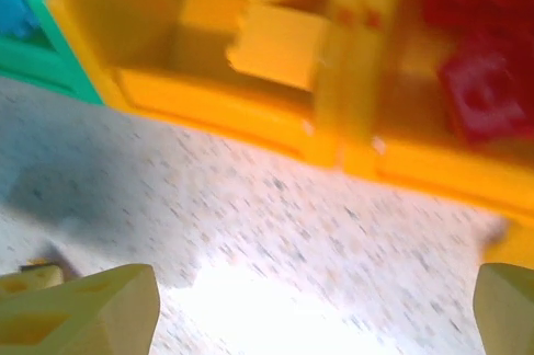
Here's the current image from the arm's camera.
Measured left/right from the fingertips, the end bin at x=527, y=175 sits 8 centimeters right.
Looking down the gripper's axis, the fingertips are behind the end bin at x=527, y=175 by 6 centimeters.
